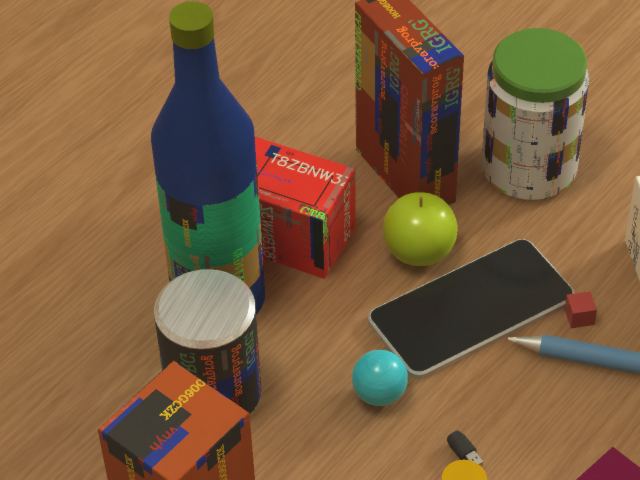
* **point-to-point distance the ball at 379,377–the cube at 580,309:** 0.6 ft.
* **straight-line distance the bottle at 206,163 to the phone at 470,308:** 0.9 ft.
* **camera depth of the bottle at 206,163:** 4.2 ft.
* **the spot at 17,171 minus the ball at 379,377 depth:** 0.7 ft.
